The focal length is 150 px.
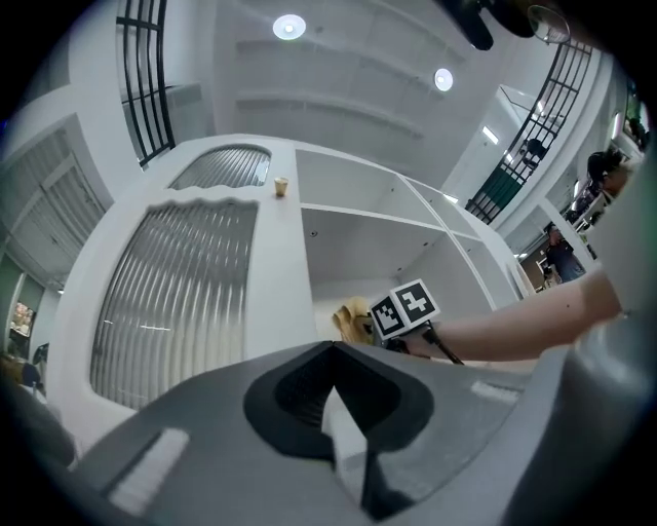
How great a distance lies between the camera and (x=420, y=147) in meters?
2.577

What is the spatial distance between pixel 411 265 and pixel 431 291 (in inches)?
4.34

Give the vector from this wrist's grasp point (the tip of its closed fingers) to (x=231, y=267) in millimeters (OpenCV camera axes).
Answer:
(-105, -51, 26)

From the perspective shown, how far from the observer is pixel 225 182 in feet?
0.705

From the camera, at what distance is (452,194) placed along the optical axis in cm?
328.2

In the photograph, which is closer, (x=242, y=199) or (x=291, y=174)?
(x=242, y=199)

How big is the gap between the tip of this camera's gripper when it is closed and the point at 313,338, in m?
0.025

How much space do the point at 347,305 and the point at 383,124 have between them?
3.308m

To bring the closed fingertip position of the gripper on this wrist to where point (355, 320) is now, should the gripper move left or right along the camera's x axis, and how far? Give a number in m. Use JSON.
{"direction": "right", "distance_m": 0.054}

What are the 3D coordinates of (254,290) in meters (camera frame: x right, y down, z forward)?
(-0.067, 0.022, 0.127)

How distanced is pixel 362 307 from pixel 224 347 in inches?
12.96

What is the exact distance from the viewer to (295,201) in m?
0.215

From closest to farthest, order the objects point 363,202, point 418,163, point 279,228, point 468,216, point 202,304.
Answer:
point 202,304, point 279,228, point 363,202, point 468,216, point 418,163

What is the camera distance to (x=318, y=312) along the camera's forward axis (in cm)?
39.4

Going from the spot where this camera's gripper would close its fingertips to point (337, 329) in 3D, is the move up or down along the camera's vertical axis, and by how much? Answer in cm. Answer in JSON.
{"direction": "down", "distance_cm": 11.4}

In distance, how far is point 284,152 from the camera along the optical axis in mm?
323

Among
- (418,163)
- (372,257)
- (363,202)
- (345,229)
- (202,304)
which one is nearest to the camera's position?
(202,304)

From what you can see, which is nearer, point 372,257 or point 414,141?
point 372,257

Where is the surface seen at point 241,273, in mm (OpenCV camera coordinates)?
(-85, 9, 136)

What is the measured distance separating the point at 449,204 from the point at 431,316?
64.5 centimetres

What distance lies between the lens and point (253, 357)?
9.7cm

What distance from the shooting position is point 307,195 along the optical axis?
0.526 metres

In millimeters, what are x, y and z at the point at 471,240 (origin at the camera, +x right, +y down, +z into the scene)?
(490, -83, 424)

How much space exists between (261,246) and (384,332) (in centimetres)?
22.0

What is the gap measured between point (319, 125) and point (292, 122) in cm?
45.6

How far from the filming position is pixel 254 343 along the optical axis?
10.3 cm
